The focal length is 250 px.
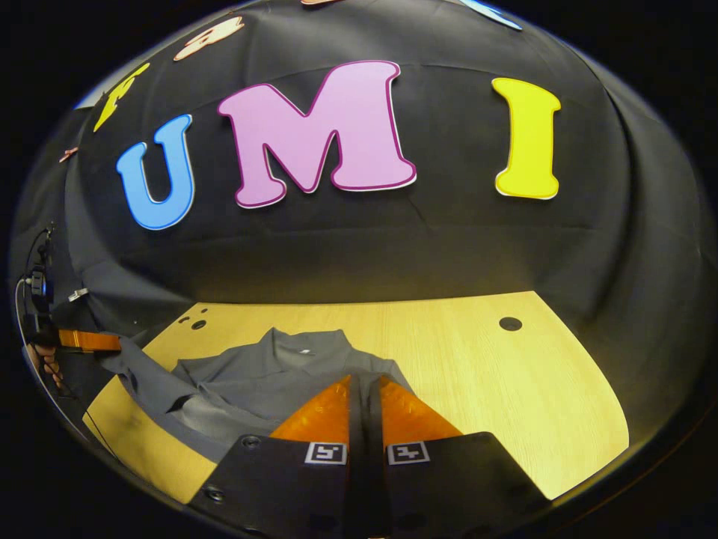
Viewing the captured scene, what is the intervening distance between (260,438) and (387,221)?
0.43 m

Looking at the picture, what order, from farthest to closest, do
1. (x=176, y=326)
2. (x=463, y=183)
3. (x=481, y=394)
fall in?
(x=176, y=326) → (x=463, y=183) → (x=481, y=394)

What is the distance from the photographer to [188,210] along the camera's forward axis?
0.45m

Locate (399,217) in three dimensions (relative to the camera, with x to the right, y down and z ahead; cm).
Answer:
(7.7, -11.2, 44.0)

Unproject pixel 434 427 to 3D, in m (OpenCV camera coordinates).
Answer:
(0.033, 0.078, 0.081)

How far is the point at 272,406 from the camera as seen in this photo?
29.9 cm

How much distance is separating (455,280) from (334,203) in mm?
330

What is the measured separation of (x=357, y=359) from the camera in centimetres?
40.4

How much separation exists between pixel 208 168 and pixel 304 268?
34.2 cm

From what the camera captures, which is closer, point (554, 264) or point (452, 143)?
point (452, 143)

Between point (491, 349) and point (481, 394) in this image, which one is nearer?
point (481, 394)

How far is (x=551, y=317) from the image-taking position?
1.363 ft

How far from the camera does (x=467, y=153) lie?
1.141ft

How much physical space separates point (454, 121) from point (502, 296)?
473 millimetres

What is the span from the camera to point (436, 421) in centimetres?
8.6

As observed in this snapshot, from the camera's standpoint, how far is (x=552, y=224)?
1.318 feet

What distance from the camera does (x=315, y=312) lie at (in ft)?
1.92

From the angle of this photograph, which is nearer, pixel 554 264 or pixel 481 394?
pixel 481 394

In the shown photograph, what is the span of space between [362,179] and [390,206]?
7.8cm

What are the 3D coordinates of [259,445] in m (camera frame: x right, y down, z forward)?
(-0.037, 0.074, 0.060)

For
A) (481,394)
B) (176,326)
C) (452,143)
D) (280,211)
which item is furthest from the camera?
(176,326)

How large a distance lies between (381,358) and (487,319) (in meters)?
0.26

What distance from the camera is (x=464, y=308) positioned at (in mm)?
521
